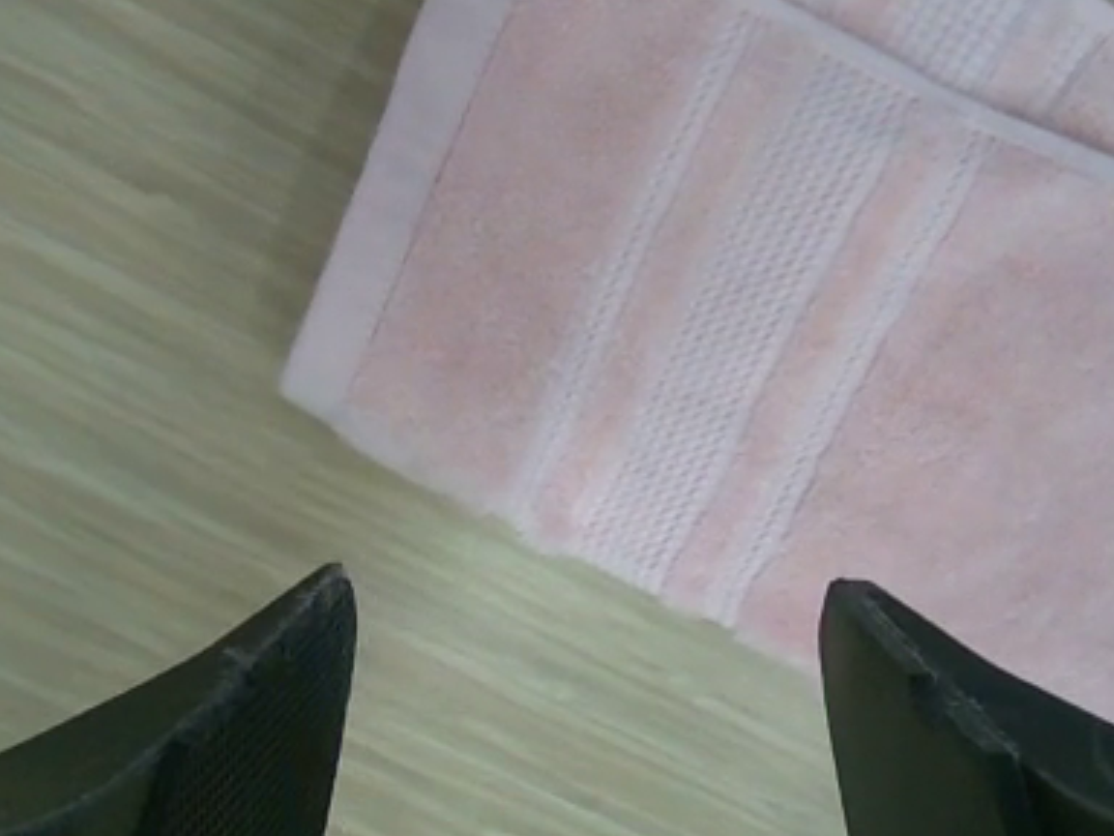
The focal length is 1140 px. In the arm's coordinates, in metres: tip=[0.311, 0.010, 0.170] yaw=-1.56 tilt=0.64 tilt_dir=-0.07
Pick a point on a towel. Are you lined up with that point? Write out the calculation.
Towel: pixel (694, 288)
Where the gripper would land, going straight down: (566, 383)
Offset right in the picture ≈ 0.033 m
Offset up in the picture ≈ 0.025 m
Picture right, in the arm's axes = (cos(yaw), sin(yaw)) = (cos(-1.56), sin(-1.56)) = (0.011, -1.000)
Picture up, in the arm's axes = (-sin(yaw), cos(yaw)) = (1.000, 0.011)
Move = offset right × picture right + offset up × picture up = 0.033 × (0.011, -1.000) + 0.025 × (1.000, 0.011) = (0.025, -0.033) m
Target = tip + move = (0.311, 0.010) + (0.025, -0.033) = (0.336, -0.023) m
Distance to move = √(0.025² + (-0.033)²) = 0.041 m
Lined up (within 0.02 m)? 0.041 ≥ 0.02, so no
